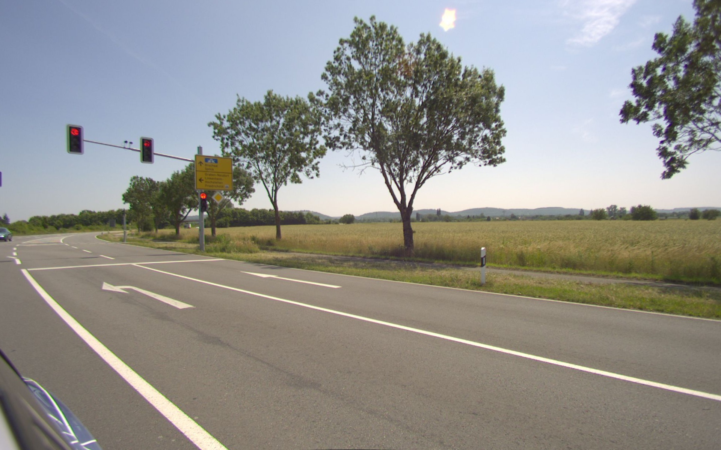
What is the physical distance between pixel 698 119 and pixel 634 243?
768cm

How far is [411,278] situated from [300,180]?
26468 mm

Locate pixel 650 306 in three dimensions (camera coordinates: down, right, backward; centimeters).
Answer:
(153, 559, -709)

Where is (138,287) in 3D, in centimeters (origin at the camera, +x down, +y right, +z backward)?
(152, -531, -920)

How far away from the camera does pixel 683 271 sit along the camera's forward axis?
1305 centimetres

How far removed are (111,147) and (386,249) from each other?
1575cm

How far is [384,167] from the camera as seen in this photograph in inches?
832

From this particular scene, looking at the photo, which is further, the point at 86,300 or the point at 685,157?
the point at 685,157

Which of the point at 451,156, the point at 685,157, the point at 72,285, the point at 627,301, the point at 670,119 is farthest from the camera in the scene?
the point at 451,156

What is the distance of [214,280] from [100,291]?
2806 millimetres

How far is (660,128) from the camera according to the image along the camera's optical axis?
46.0 feet

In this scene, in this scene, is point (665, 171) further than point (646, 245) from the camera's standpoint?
No

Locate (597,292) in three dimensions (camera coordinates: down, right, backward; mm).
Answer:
(1578, 5736, -8853)

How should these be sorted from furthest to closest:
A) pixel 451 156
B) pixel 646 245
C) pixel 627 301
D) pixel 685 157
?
pixel 451 156, pixel 646 245, pixel 685 157, pixel 627 301

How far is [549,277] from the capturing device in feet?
40.5

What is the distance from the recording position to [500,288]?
9122mm

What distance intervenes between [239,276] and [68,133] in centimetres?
1317

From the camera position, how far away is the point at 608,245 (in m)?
18.3

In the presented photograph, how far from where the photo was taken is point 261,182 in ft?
105

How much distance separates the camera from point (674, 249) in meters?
15.4

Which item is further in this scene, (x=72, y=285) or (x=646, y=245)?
(x=646, y=245)

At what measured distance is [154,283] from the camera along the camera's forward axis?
9.82 metres

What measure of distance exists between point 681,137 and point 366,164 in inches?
575
